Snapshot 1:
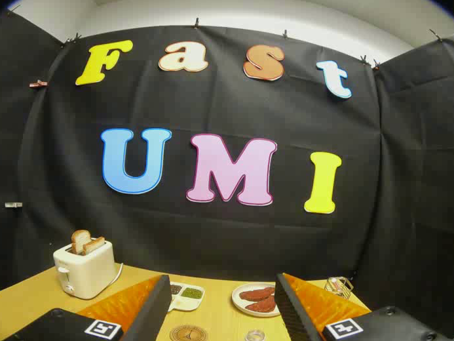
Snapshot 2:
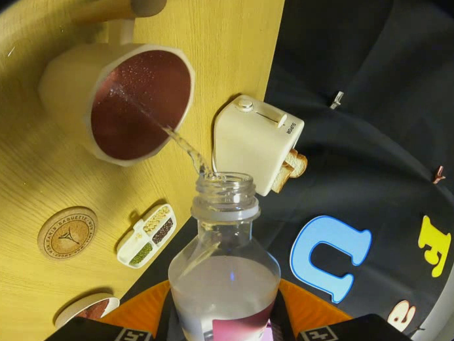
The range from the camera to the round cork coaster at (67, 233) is 19.3 centimeters.
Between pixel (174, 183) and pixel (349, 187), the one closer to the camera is pixel (174, 183).
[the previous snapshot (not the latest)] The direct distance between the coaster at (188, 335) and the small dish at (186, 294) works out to 20.8 centimeters.
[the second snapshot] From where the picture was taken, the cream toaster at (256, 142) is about 38.5 centimeters away.
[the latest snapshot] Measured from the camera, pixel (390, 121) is 82.9 centimeters away.
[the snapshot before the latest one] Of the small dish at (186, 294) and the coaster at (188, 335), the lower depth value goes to the coaster.
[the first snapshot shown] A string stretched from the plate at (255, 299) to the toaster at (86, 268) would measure 51.8 centimeters.
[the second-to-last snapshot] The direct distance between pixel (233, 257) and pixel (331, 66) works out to 119.6 centimeters.
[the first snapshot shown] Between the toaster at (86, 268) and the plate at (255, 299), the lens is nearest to the toaster.
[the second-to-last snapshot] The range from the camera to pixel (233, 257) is 80.9 centimeters.
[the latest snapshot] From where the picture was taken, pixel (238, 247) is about 9.5 centimeters away.
